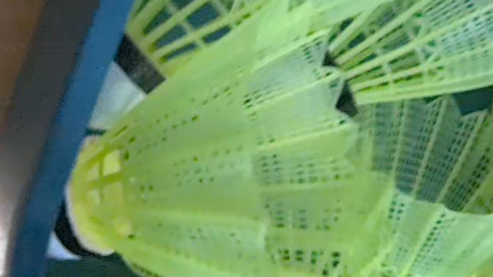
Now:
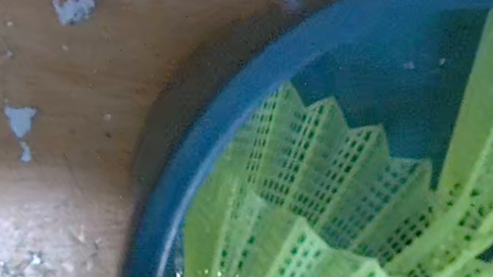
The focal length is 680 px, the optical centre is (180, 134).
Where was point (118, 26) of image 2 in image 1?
out of view
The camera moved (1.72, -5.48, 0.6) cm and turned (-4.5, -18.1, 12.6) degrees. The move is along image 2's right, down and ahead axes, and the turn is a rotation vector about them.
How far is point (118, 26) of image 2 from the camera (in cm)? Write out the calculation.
Match in image 1: out of view, so can't triangulate
Estimated depth ≈ 15.0 cm
